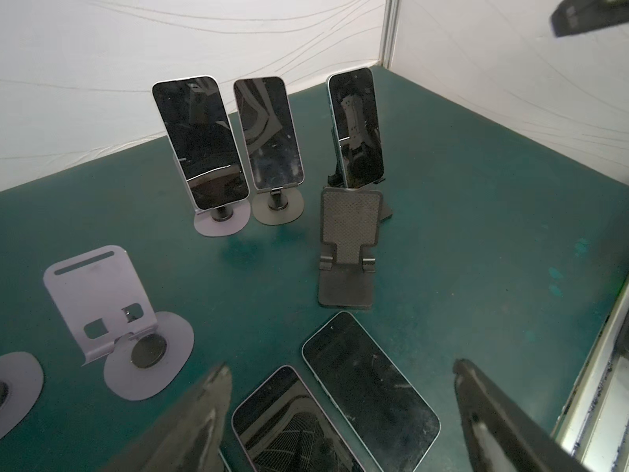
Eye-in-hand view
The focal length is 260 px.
<question>If the camera were rotated 180 degrees about its viewing axis, would the phone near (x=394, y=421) appear to the left of the gripper?</question>
<answer>yes</answer>
<question>Turning the photo 90 degrees so its right edge becomes the bottom, would the phone be above or below the gripper?</question>
<answer>below</answer>
